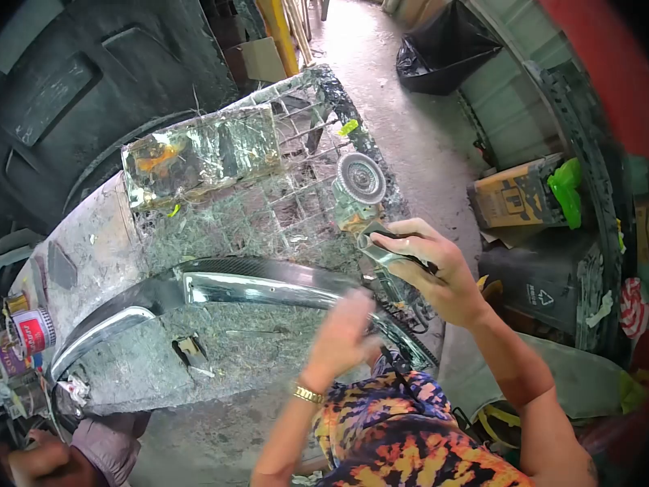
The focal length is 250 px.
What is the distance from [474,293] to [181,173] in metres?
0.396

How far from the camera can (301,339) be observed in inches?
19.00

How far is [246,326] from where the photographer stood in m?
0.481

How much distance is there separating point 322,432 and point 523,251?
1.314 meters

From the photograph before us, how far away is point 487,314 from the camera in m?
0.217

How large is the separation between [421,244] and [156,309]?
52.5 cm

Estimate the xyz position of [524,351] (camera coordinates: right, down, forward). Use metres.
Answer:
(0.244, 0.128, 0.207)

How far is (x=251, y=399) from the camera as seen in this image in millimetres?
1291

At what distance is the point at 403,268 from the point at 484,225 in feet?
4.743

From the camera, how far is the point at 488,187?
118.7cm

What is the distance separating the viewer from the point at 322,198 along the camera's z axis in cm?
47.8

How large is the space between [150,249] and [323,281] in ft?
1.343

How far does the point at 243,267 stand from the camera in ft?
1.486

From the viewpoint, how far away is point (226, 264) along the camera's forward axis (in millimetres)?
455

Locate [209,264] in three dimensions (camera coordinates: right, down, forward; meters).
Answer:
(-0.226, 0.040, 0.454)

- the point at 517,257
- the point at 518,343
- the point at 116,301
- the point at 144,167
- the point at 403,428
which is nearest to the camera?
the point at 518,343

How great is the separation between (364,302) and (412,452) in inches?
10.52

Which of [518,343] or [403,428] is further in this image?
[403,428]

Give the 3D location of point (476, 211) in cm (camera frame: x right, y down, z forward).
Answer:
(98.3, -21.2, 138.4)

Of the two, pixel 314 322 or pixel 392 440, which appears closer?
pixel 392 440

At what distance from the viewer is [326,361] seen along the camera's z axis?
14.92 inches

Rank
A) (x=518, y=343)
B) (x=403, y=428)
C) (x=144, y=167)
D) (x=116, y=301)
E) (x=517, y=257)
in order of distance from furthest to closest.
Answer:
(x=517, y=257) → (x=116, y=301) → (x=403, y=428) → (x=144, y=167) → (x=518, y=343)

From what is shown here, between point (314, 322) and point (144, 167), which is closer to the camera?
point (144, 167)
